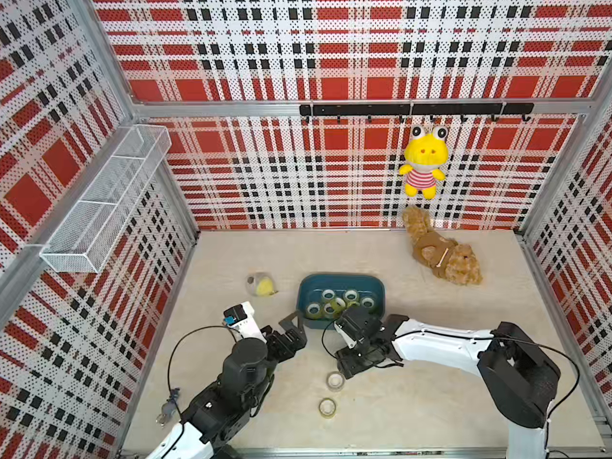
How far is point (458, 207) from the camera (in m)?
1.23
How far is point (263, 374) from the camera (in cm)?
58.6
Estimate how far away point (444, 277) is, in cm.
107.1
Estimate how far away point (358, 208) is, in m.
1.25
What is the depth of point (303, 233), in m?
1.28
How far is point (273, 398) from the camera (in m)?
0.88
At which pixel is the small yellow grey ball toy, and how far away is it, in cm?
(263, 284), 102.8 cm
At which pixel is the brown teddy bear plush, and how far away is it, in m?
(450, 260), 1.043 m
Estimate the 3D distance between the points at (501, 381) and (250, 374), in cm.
37.3
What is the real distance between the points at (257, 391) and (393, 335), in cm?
25.7
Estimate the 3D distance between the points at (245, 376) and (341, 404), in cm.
39.1
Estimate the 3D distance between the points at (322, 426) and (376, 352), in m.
0.31
